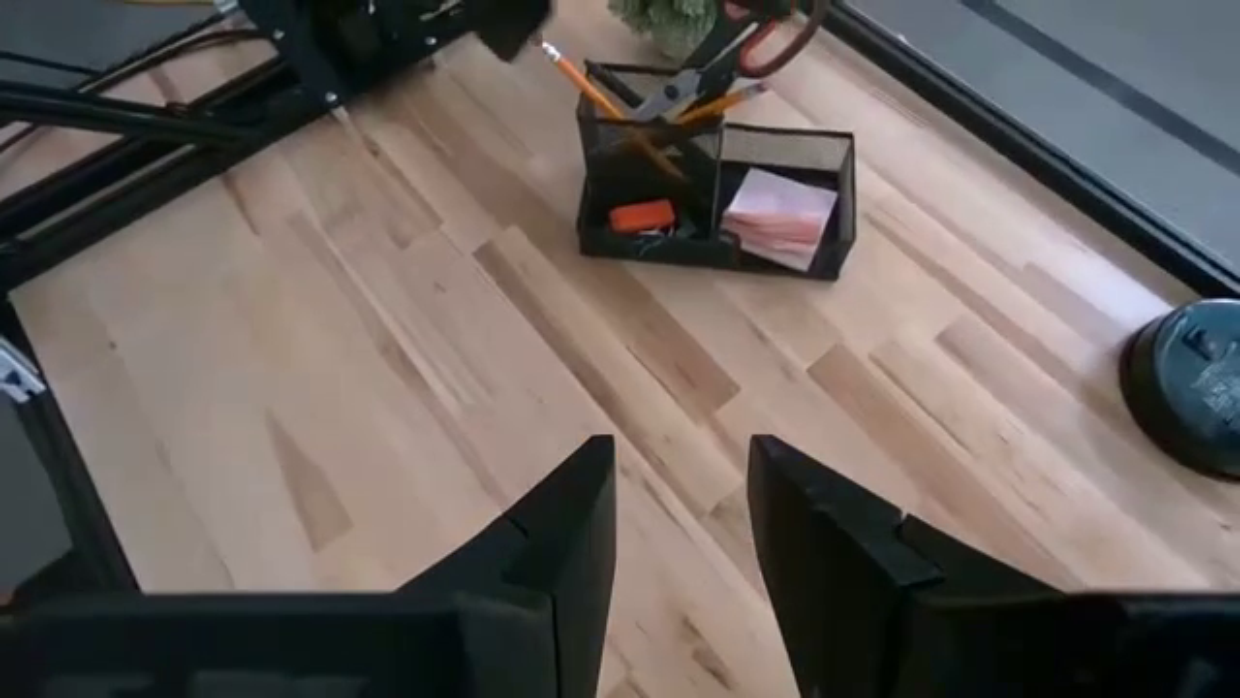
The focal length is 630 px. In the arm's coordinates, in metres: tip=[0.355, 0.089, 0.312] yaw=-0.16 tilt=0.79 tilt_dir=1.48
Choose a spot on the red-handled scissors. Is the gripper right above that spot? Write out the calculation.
Red-handled scissors: pixel (746, 47)
Where the gripper would land: (685, 589)
Offset right in the image ≈ 0.051 m
Offset up in the image ≈ 0.336 m
Image right, in the arm's axes = (cos(yaw), sin(yaw)) = (cos(-0.16), sin(-0.16)) = (0.987, -0.159)
Image up, in the arm's axes = (-sin(yaw), cos(yaw)) = (0.159, 0.987)
Move = offset right × image right + offset up × image up = 0.051 × (0.987, -0.159) + 0.336 × (0.159, 0.987) = (0.104, 0.324) m
Goal = tip + move = (0.355, 0.089) + (0.104, 0.324) = (0.459, 0.413) m
Length of the move = √(0.104² + 0.324²) = 0.340 m
Lined up (within 0.02 m)? 0.340 ≥ 0.02, so no
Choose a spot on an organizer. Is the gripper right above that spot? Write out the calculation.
Organizer: pixel (715, 185)
Where the gripper would land: (685, 589)
Offset right in the image ≈ 0.031 m
Offset up in the image ≈ 0.290 m
Image right, in the arm's axes = (cos(yaw), sin(yaw)) = (cos(-0.16), sin(-0.16)) = (0.987, -0.159)
Image up, in the arm's axes = (-sin(yaw), cos(yaw)) = (0.159, 0.987)
Move = offset right × image right + offset up × image up = 0.031 × (0.987, -0.159) + 0.290 × (0.159, 0.987) = (0.077, 0.281) m
Goal = tip + move = (0.355, 0.089) + (0.077, 0.281) = (0.432, 0.370) m
Length of the move = √(0.077² + 0.281²) = 0.291 m
Lined up (within 0.02 m)? 0.291 ≥ 0.02, so no
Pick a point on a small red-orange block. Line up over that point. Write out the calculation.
Small red-orange block: pixel (644, 220)
Where the gripper would land: (685, 589)
Offset right in the image ≈ -0.024 m
Offset up in the image ≈ 0.271 m
Image right, in the arm's axes = (cos(yaw), sin(yaw)) = (cos(-0.16), sin(-0.16)) = (0.987, -0.159)
Image up, in the arm's axes = (-sin(yaw), cos(yaw)) = (0.159, 0.987)
Move = offset right × image right + offset up × image up = -0.024 × (0.987, -0.159) + 0.271 × (0.159, 0.987) = (0.019, 0.271) m
Goal = tip + move = (0.355, 0.089) + (0.019, 0.271) = (0.374, 0.360) m
Length of the move = √(0.019² + 0.271²) = 0.272 m
Lined up before the move (within 0.02 m)? 0.272 ≥ 0.02, so no
